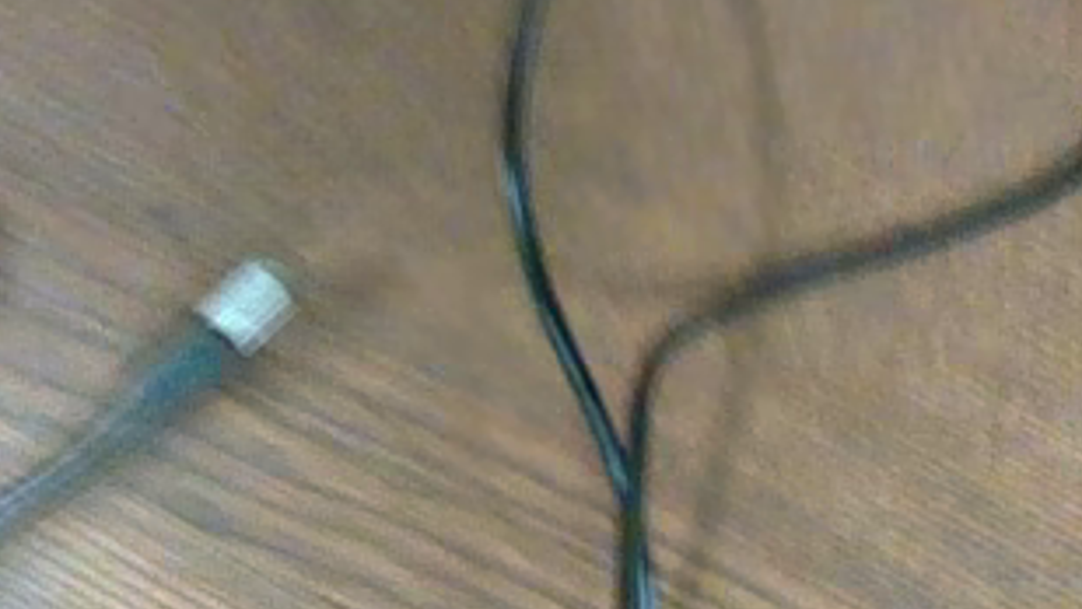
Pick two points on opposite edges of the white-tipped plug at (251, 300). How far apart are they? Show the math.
True span ≈ 1.5 cm
Edge pixels: (218, 334), (283, 269)
Span in the image = √((283 - 218)² + (334 - 269)²) = 92 px
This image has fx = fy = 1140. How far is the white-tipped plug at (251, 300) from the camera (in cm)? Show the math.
Distance = focal length · true span / span in the image = 1140 · 1.5 / 92 = 18.6 cm
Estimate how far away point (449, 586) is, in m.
0.191
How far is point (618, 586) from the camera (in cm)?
19.3
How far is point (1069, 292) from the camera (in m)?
0.203
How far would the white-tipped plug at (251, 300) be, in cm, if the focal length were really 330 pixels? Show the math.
Distance = focal length · true span / span in the image = 330 · 1.5 / 92 = 5.4 cm
